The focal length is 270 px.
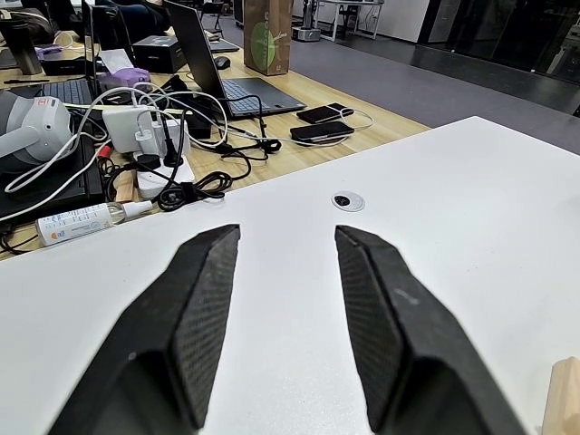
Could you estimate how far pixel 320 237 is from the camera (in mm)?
419

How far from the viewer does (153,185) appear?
0.458 metres

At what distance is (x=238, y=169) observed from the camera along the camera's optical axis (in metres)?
0.573

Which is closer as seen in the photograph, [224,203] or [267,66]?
[224,203]

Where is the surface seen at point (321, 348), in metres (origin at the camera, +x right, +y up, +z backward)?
(0.035, -0.131, -0.290)

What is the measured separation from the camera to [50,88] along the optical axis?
33.06 inches

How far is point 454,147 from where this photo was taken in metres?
0.690

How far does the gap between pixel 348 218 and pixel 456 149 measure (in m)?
0.419

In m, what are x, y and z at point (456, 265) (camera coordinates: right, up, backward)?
(0.240, -0.059, -0.393)

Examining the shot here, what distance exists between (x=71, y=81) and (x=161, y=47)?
335mm

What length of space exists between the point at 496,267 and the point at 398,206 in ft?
0.556

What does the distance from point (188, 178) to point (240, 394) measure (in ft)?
1.157

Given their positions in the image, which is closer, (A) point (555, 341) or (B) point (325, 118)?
(A) point (555, 341)

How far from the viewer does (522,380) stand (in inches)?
11.09

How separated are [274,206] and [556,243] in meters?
0.464

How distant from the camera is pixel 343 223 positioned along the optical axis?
0.449 meters

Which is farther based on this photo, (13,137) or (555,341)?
(13,137)

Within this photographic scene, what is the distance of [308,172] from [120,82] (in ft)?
2.194

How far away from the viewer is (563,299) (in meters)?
0.359

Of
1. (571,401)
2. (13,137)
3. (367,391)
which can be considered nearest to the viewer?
(367,391)

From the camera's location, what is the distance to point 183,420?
2.41 inches

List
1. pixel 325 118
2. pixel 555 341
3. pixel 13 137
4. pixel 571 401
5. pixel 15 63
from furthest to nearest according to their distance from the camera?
pixel 15 63 > pixel 325 118 > pixel 13 137 > pixel 555 341 > pixel 571 401

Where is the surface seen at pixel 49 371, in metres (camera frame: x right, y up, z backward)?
(-0.226, -0.139, -0.258)
